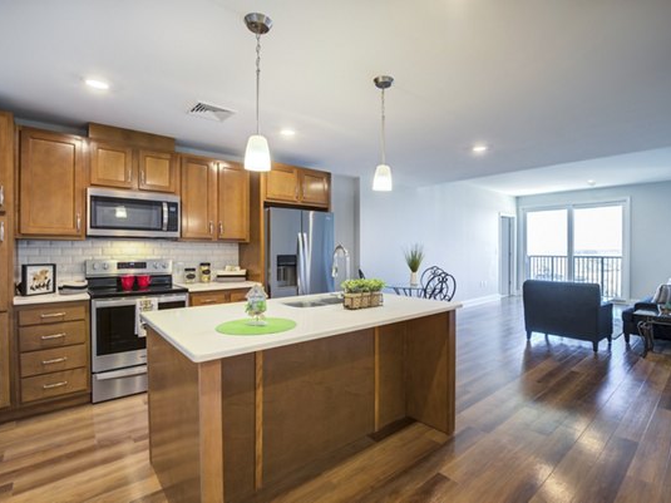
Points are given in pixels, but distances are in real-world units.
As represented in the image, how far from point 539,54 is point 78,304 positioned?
3.70 m

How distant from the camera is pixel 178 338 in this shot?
162cm

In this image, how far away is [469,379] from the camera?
338 cm

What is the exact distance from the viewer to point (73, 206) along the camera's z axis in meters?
3.16

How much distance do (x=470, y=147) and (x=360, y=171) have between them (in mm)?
1670

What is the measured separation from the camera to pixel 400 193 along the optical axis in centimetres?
626

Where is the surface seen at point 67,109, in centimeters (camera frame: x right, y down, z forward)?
(-213, -113, 299)

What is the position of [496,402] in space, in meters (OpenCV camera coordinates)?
(1.30, 1.21, 2.89)

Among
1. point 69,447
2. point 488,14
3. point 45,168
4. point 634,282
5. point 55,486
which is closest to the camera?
point 488,14

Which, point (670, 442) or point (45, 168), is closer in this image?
point (670, 442)

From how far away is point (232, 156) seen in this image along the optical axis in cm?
431

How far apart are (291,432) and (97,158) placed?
282 cm

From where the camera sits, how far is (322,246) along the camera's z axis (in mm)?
4400

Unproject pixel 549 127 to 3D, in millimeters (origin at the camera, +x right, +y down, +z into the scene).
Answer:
(1932, -1117, 3209)

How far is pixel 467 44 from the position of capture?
76.5 inches

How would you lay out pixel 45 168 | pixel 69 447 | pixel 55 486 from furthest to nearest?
pixel 45 168 → pixel 69 447 → pixel 55 486

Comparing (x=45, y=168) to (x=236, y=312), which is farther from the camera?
(x=45, y=168)

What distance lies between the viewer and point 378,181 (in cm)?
238

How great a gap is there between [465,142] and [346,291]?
2.34m

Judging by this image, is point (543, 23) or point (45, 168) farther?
point (45, 168)

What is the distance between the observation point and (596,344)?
13.4ft

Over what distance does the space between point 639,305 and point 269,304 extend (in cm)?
486

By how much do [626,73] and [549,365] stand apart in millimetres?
2779
